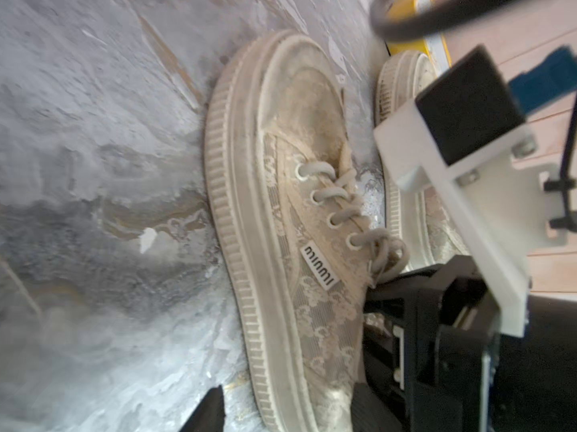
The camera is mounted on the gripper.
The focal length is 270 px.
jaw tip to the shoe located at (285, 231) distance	2.8 inches
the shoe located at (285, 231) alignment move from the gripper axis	left 0.1 inches / up 1.2 inches
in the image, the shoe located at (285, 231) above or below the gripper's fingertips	above
